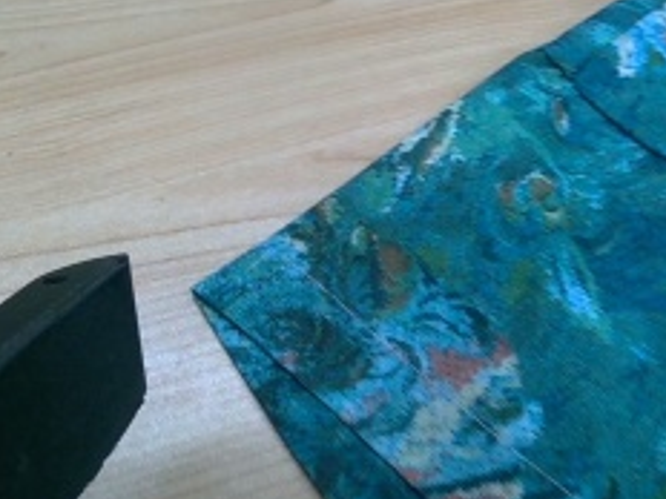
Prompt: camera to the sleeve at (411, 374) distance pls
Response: 12.9 cm or so.

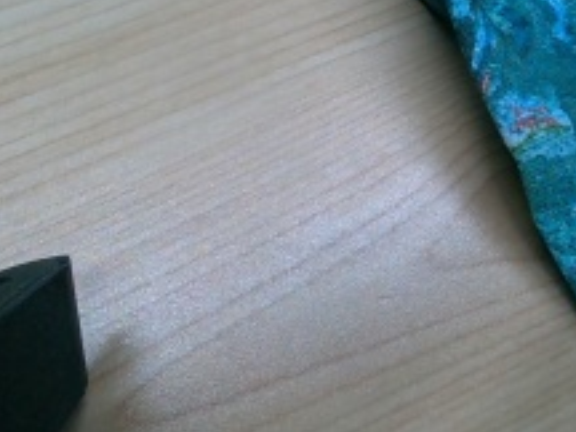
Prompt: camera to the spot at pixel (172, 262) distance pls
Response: 10.6 cm or so.

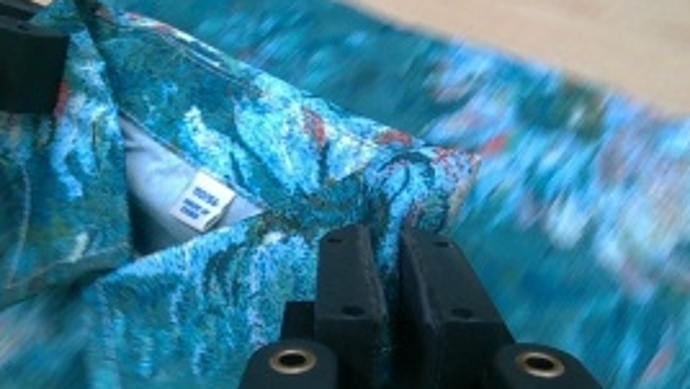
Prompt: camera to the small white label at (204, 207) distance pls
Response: 14.0 cm or so.

